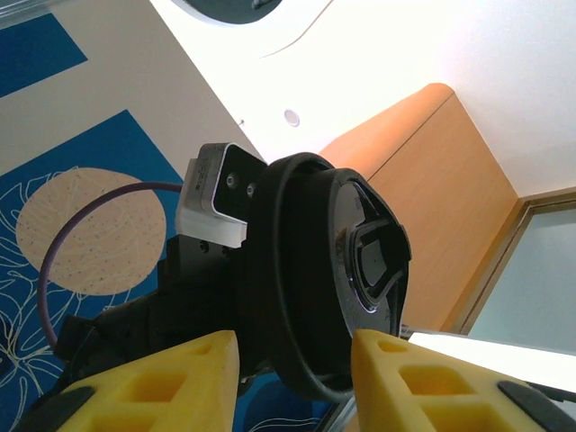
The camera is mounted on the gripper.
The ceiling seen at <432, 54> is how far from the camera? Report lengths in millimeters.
I'd say 1473 millimeters.
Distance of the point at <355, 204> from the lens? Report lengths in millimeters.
Depth: 133 millimeters.
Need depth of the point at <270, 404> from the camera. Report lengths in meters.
It's roughly 0.740 meters from the lens.
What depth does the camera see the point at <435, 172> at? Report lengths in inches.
The depth is 54.5 inches.
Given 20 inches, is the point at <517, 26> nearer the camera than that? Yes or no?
no
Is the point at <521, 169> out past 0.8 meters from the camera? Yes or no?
yes
